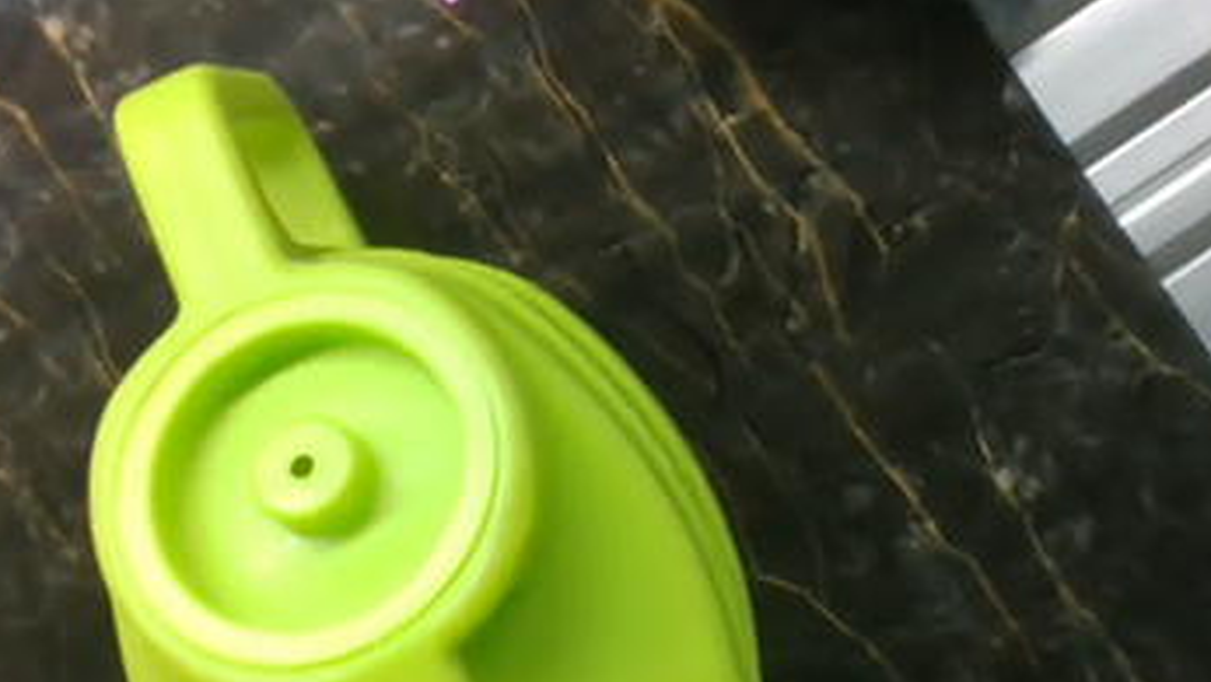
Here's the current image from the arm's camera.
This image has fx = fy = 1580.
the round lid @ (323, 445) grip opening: 0.076 m
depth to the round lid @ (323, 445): 0.284 m
